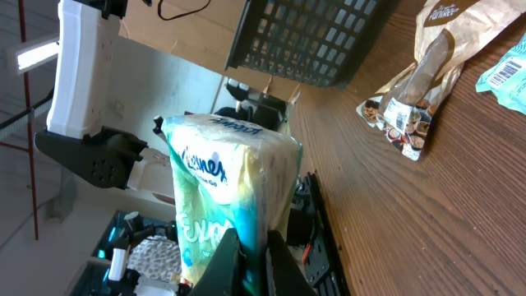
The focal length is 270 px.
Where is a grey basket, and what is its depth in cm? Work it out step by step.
Location: (298, 36)
Opposite edges: (233, 43), (360, 43)
Size in the image = 360 - 233 = 127 px
True size ≈ 27.5 cm
Distance = focal length × true size / size in the image = 270 × 27.5 / 127 = 58.5 cm
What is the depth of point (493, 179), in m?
0.26
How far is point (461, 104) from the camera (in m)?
0.32
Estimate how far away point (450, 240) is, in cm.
27.6
